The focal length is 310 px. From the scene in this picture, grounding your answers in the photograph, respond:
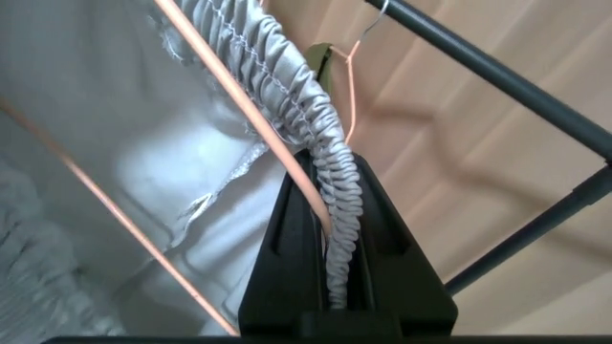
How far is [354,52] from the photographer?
19.76 inches

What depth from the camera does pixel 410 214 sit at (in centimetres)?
60.6

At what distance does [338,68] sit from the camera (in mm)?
511

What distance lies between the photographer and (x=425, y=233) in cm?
62.0
